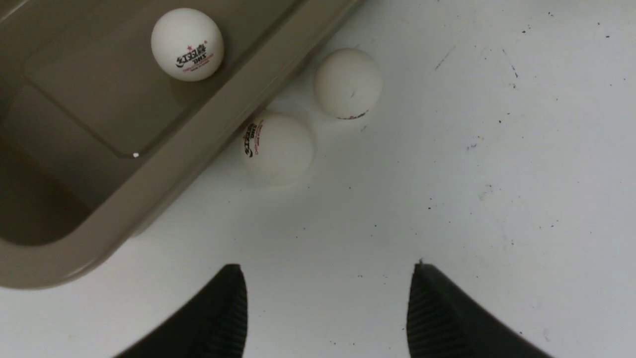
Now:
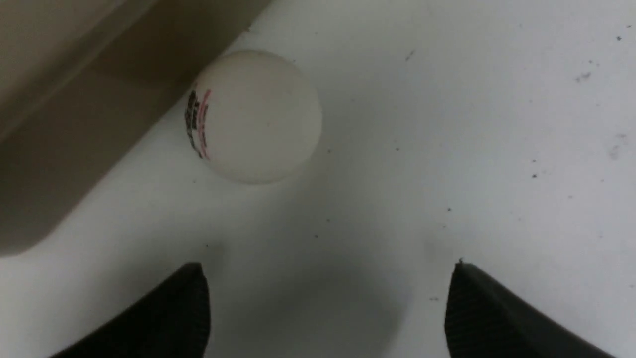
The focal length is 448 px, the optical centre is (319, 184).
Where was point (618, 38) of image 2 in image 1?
[498, 121]
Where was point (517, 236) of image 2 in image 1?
[415, 244]
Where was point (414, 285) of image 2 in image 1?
[351, 268]
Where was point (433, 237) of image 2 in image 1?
[365, 241]
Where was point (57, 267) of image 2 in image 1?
[149, 247]
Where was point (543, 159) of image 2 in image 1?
[437, 198]
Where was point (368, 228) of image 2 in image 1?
[327, 234]
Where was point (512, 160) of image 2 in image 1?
[418, 198]
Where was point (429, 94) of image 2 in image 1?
[372, 154]
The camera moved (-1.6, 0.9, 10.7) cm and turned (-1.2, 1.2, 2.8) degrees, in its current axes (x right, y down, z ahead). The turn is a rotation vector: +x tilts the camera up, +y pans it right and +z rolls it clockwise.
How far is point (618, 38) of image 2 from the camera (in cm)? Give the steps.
Same point in image 1: (498, 121)
Lens distortion: small
Without the rotation = (498, 121) rotated by (1.2, -1.2, -2.8) degrees = (484, 104)
Parallax in x = 484 - 618 = -134 px
Pixels from centre = 484 - 319 = 165 px
Depth = (focal length * move right - pixels from centre * move ahead) / parallax = (448 * (-1.6) - 165 * 10.7) / (-134) = (-716.8 - 1765.5) / (-134) = -2482.3 / (-134) = 18.5 cm
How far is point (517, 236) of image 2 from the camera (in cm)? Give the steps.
Same point in image 1: (415, 244)
Lens distortion: small
Without the rotation = (415, 244) rotated by (1.2, -1.2, -2.8) degrees = (408, 230)
Parallax in x = 408 - 517 = -109 px
Pixels from centre = 408 - 319 = 89 px
Depth = (focal length * move right - pixels from centre * move ahead) / parallax = (448 * (-1.6) - 89 * 10.7) / (-109) = (-716.8 - 952.3) / (-109) = -1669.1 / (-109) = 15.3 cm
